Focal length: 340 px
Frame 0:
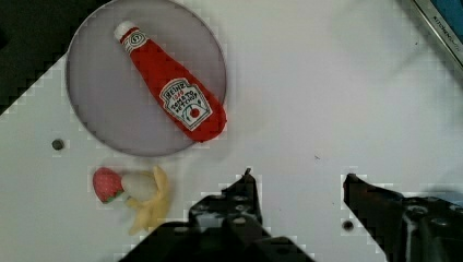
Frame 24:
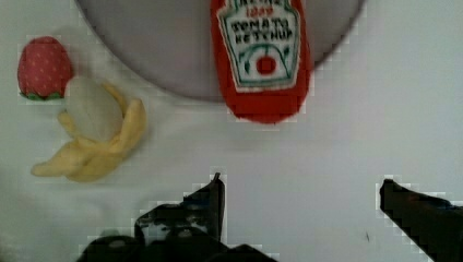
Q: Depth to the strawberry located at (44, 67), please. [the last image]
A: 27.3 cm
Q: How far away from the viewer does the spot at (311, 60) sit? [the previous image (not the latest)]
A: 55.6 cm
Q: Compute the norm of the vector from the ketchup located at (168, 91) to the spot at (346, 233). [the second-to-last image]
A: 35.3 cm
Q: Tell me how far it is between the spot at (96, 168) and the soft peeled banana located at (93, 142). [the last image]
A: 2.4 cm
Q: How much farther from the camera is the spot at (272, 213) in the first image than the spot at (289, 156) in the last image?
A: 24.3 cm
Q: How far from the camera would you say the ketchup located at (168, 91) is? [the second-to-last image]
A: 48.0 cm
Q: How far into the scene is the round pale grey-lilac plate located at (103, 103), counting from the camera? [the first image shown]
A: 53.5 cm
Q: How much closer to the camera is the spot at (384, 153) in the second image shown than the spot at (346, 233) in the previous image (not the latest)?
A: 23.6 cm
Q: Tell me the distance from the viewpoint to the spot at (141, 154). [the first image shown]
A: 53.8 cm
